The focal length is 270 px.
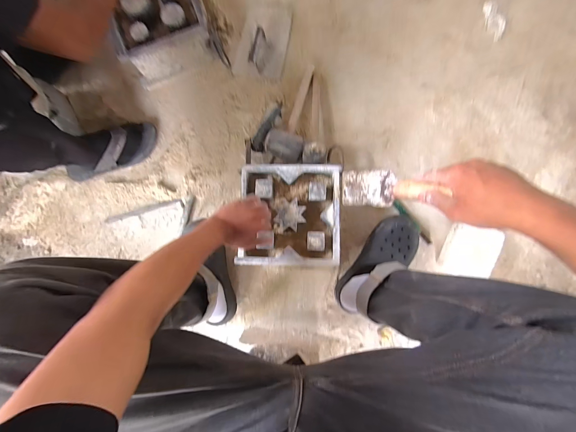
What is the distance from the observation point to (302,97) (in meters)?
0.743

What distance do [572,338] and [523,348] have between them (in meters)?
0.041

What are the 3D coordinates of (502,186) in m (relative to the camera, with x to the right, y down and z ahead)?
(0.227, -0.032, 0.281)

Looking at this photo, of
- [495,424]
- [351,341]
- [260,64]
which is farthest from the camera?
[260,64]

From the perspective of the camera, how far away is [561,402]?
0.817ft

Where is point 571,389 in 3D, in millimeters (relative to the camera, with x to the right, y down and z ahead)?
(262, 161, 246)

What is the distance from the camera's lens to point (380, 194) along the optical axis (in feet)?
1.677

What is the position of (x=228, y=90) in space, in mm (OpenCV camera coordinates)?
(-174, -366, 776)

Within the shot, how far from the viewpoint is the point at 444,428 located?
0.291m

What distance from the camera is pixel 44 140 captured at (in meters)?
0.476

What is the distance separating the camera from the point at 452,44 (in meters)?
0.768

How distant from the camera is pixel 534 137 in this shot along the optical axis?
70.3 cm

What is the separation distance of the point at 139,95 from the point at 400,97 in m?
0.761

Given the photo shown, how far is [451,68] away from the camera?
75.6 centimetres

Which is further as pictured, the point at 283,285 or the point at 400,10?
the point at 400,10

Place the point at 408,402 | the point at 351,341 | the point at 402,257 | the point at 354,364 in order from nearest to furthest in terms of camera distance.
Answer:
the point at 408,402 → the point at 354,364 → the point at 402,257 → the point at 351,341

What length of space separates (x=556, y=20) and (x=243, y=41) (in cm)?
89.5

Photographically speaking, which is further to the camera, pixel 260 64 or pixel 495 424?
pixel 260 64

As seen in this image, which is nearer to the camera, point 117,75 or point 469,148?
point 469,148

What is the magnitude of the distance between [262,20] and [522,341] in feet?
3.044

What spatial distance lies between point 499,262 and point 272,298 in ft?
1.923

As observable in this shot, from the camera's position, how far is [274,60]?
0.773 meters

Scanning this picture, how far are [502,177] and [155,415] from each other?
0.470 metres
